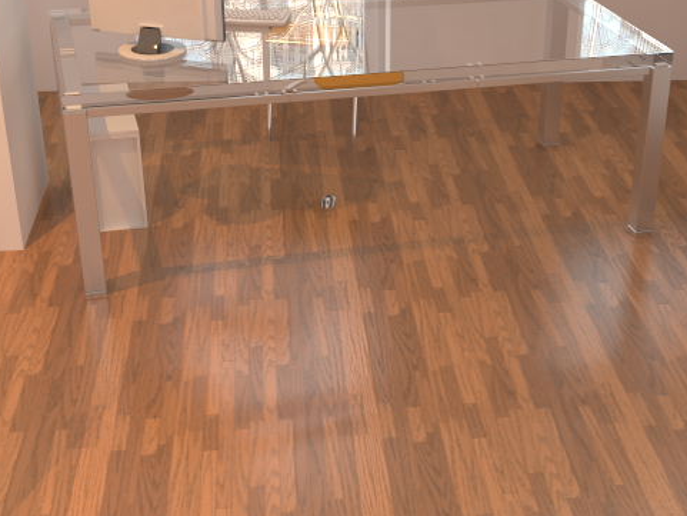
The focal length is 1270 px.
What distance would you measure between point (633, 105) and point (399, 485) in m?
3.53

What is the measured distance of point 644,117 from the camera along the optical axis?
16.0 feet

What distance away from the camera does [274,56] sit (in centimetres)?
469

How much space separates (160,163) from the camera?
578cm

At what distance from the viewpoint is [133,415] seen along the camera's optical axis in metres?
3.90

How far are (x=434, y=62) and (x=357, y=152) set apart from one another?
4.31ft

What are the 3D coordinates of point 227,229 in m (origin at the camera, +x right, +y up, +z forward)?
(-0.46, 0.11, 5.13)

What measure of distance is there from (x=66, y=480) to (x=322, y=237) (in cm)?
176

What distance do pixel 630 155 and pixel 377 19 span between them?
4.83 ft

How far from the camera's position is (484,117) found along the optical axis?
6318 mm

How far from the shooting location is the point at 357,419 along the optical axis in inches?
152

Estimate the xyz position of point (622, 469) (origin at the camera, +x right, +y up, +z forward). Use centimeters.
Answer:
(81, -61, 361)

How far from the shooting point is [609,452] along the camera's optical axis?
3688mm

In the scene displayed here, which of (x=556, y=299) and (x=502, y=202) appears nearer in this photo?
(x=556, y=299)

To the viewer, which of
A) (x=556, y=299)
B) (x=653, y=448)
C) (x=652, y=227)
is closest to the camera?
(x=653, y=448)

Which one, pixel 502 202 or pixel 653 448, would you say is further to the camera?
pixel 502 202

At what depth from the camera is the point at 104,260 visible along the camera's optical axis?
4.88 meters

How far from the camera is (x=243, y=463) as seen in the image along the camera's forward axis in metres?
3.66

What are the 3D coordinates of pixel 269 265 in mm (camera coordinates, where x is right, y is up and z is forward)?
(-280, -29, 4840)

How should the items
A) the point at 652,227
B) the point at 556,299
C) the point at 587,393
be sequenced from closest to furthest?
the point at 587,393 < the point at 556,299 < the point at 652,227

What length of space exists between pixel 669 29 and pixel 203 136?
256cm

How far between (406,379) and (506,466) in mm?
564
